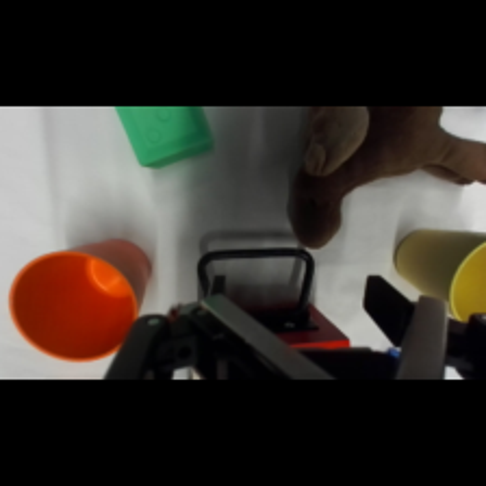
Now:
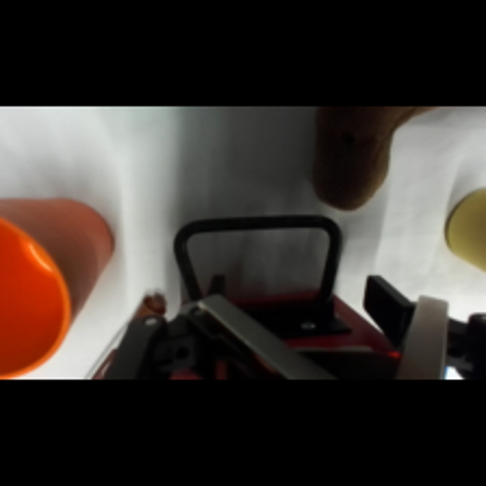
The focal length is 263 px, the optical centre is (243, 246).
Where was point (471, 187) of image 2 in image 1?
[412, 228]
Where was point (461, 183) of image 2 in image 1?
[403, 225]
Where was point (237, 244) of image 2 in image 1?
[239, 269]
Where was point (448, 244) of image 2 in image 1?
[397, 270]
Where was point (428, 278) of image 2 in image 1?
hidden
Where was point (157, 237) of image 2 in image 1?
[181, 265]
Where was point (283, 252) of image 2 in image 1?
[272, 276]
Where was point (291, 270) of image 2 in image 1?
[279, 289]
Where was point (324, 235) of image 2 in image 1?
[302, 262]
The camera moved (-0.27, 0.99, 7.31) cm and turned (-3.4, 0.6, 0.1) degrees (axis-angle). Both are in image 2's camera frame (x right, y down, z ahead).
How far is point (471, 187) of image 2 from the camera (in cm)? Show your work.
Match in image 1: (412, 228)
Lens distortion: small
With the camera's turn undone = (412, 228) rotated by (3.4, -0.6, -0.1) degrees = (409, 212)
Parallax in x = 409 - 471 = -62 px
Pixels from centre = 409 - 243 = 166 px
Depth = (focal length · move right - pixels from centre · move ahead) / parallax = (263 · (-0.27) - 166 · 7.31) / (-62) = (-71.01 - 1213.46) / (-62) = -1284.47 / (-62) = 20.7 cm
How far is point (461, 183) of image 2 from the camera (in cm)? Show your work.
Match in image 1: (403, 225)
Lens distortion: small
With the camera's turn undone = (403, 225) rotated by (3.4, -0.6, -0.1) degrees = (400, 209)
Parallax in x = 400 - 461 = -61 px
Pixels from centre = 400 - 243 = 157 px
Depth = (focal length · move right - pixels from centre · move ahead) / parallax = (263 · (-0.27) - 157 · 7.31) / (-61) = (-71.01 - 1147.67) / (-61) = -1218.68 / (-61) = 20.0 cm
